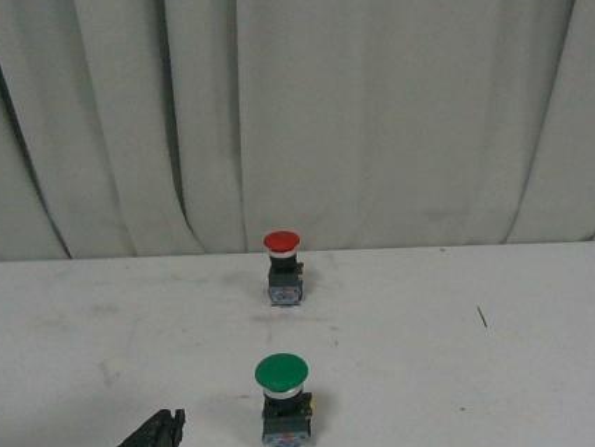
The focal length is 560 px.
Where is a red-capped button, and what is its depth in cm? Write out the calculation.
Location: (277, 241)
Edge pixels: (263, 242), (298, 242)
Size in the image = 298 − 263 = 35 px
Actual size ≈ 3.6 cm
Depth = focal length × actual size ÷ size in the image = 560 × 3.6 ÷ 35 = 57.6 cm
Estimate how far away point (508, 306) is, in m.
0.605
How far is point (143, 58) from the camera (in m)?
0.558
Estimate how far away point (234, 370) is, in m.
0.522
